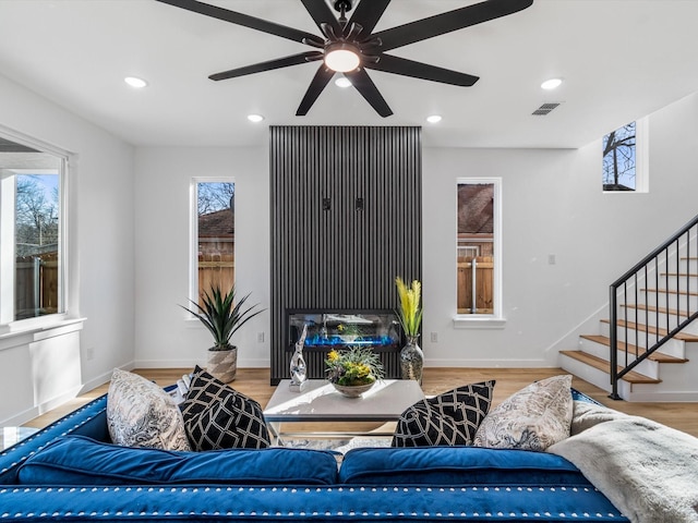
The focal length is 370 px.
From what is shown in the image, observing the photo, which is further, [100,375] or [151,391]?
[100,375]

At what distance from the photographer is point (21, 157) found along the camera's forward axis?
296 cm

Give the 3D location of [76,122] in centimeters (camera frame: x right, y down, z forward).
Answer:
(-250, -128, 338)

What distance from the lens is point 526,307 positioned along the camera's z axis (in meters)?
4.32

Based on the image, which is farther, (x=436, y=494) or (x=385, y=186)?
(x=385, y=186)

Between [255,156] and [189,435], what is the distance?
11.8ft

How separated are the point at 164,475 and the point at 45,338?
2966 mm

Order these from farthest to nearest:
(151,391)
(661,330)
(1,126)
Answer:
(661,330), (1,126), (151,391)

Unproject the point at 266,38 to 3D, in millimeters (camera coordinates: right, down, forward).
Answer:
(-492, -1333, 2199)

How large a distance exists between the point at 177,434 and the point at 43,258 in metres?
2.92

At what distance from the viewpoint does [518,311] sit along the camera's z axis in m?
4.32

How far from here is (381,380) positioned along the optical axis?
8.68 ft

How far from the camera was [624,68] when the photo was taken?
2516 mm

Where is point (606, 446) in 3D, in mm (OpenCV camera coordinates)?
(631, 452, 900)

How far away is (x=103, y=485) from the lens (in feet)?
2.78

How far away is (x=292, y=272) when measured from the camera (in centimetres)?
376

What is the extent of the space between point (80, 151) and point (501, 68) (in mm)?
3673

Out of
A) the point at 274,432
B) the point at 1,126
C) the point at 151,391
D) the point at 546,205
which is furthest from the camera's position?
the point at 546,205

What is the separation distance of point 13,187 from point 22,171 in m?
0.18

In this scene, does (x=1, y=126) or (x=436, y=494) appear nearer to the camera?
(x=436, y=494)

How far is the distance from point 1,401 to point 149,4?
287 cm

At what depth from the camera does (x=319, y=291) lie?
376cm

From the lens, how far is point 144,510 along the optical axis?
2.54 ft
